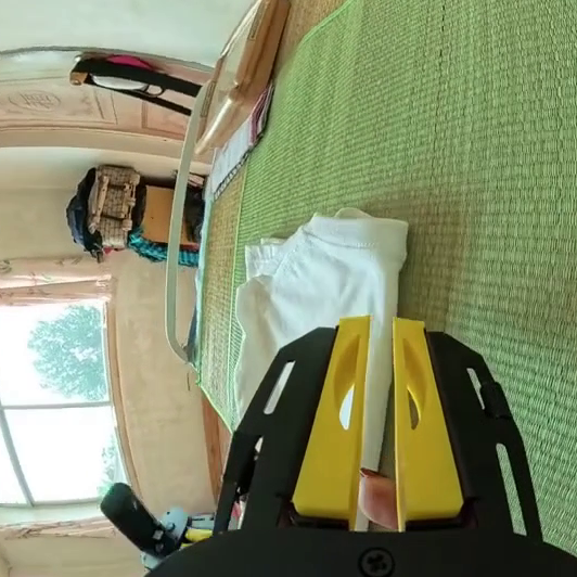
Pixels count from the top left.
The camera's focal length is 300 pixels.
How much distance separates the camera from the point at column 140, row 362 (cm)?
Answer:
About 270.4 cm
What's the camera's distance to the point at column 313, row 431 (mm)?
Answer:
About 73 mm
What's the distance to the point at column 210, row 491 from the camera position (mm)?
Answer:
About 3150 mm
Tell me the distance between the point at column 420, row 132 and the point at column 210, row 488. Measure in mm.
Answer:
About 3954 mm
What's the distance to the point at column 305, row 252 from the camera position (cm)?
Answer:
About 30.1 cm
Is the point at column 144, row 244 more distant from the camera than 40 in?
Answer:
Yes
